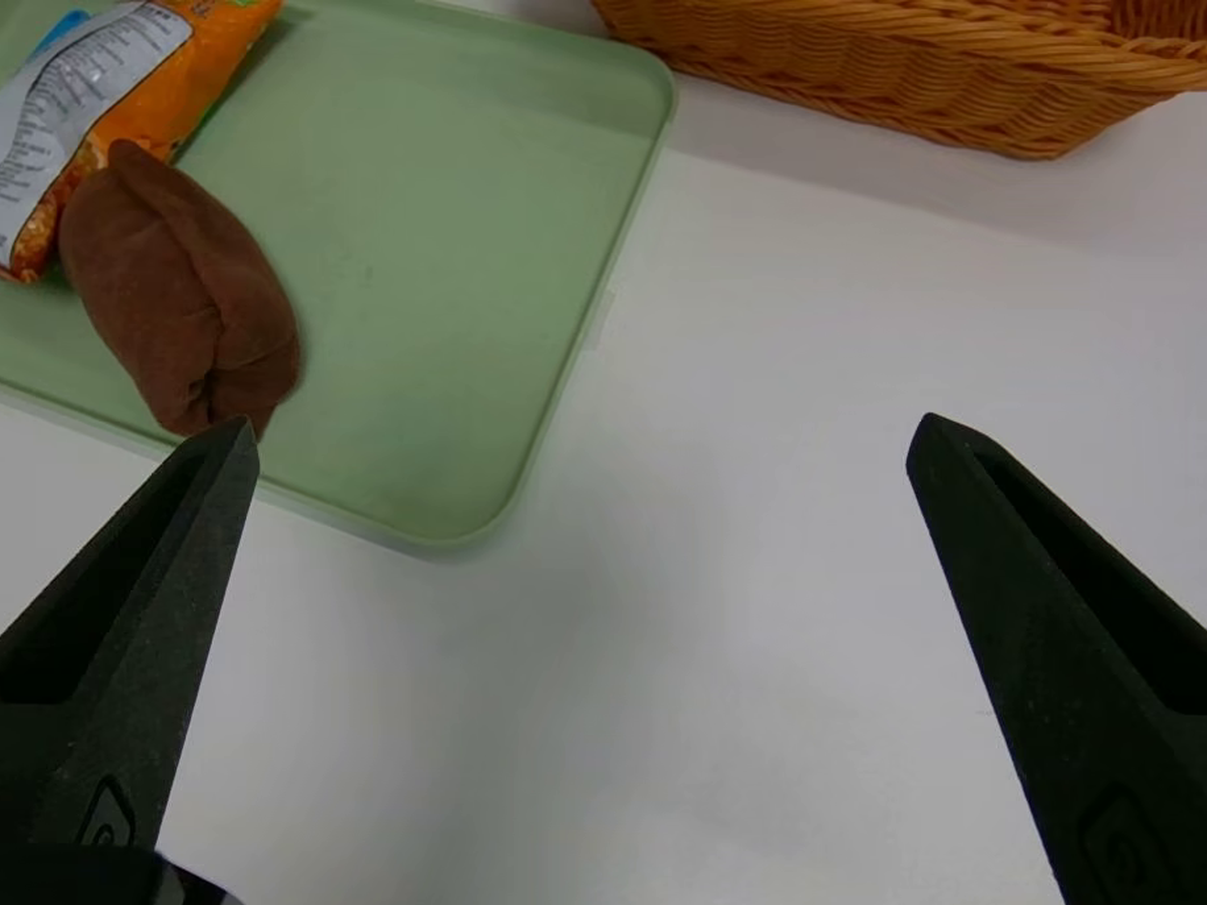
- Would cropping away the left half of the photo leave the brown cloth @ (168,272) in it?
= no
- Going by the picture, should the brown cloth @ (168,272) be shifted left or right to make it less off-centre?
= right
